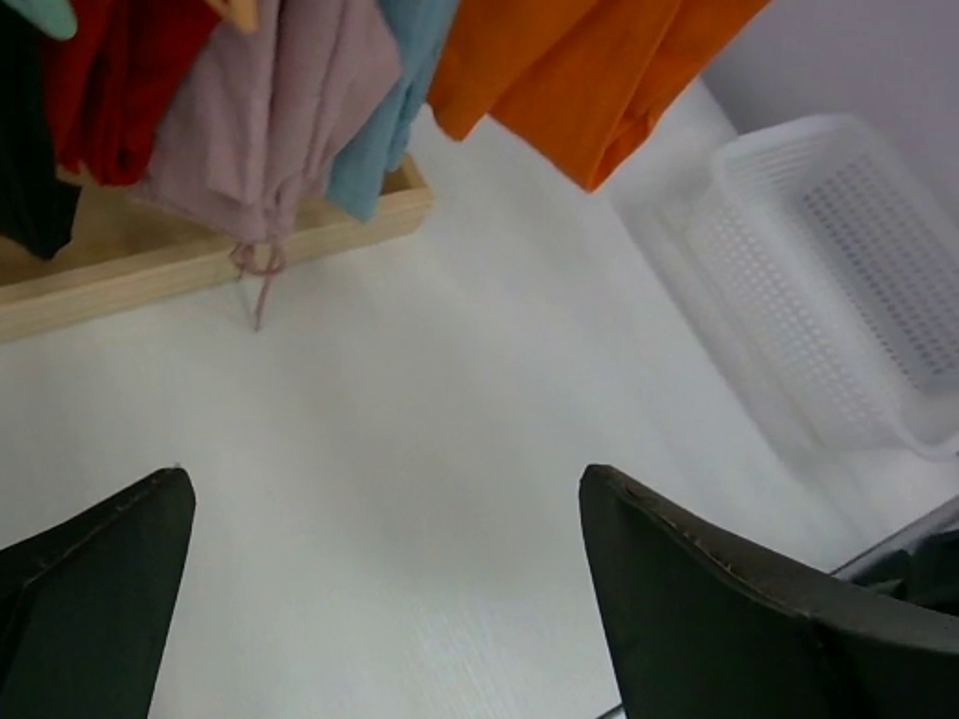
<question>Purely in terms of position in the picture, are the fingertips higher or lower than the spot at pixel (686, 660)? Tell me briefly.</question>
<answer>In the picture, the fingertips appear higher than the spot at pixel (686, 660).</answer>
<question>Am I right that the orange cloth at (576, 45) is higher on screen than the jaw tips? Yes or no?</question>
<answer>Yes.</answer>
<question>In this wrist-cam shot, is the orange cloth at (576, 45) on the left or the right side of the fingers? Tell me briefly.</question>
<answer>The orange cloth at (576, 45) lies to the gripper's right.</answer>
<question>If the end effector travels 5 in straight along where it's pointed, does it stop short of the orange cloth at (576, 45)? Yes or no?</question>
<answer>yes</answer>
